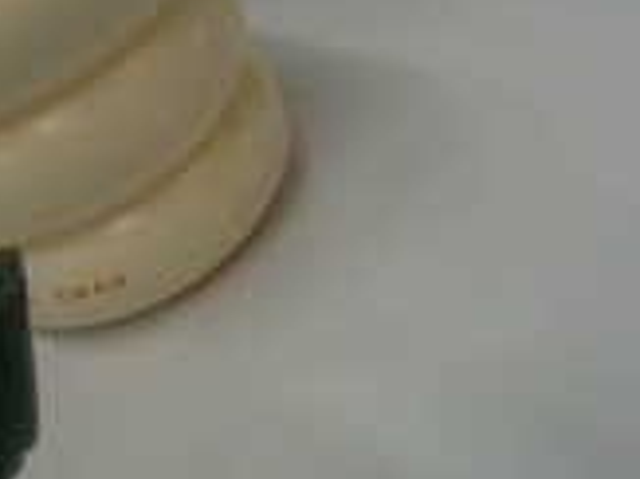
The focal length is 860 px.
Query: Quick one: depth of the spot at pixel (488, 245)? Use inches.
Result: 8 inches or so.
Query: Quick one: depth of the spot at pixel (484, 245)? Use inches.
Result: 8 inches or so.
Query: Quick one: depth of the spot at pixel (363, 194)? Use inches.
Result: 9 inches or so.
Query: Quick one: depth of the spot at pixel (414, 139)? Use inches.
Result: 9 inches or so.
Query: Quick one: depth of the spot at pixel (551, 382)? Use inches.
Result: 7 inches or so.
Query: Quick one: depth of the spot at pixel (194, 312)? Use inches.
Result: 9 inches or so.
